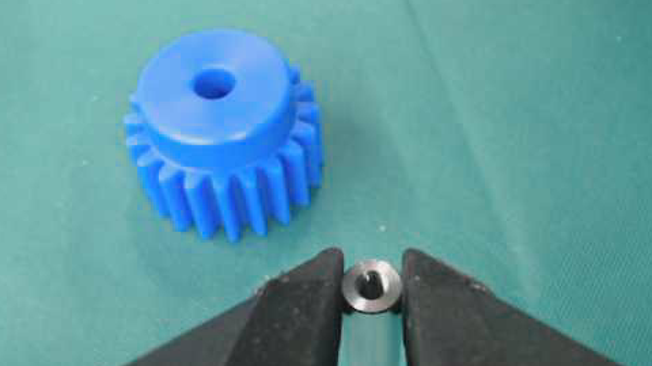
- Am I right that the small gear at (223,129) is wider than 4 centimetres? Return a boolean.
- true
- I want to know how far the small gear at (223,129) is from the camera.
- around 270 millimetres
